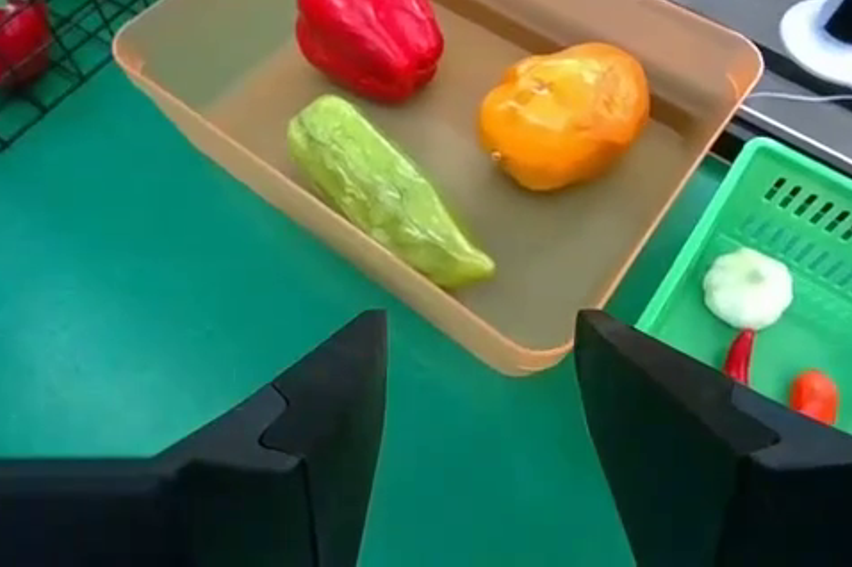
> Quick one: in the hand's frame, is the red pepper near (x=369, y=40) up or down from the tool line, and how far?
Up 0.048 meters
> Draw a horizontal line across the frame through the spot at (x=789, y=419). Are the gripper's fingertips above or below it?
Above
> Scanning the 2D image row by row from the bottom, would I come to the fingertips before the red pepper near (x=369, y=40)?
Yes
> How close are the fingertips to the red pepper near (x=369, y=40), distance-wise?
About 0.223 meters
